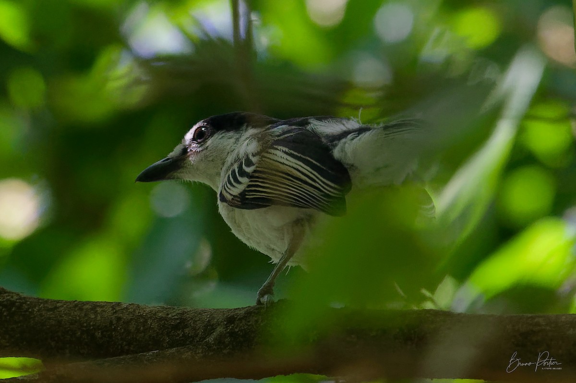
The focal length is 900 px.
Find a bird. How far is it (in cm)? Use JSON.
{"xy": [288, 173], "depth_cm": 31.8}
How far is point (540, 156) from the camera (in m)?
0.274
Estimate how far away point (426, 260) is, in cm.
18.0
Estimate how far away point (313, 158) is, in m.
0.326
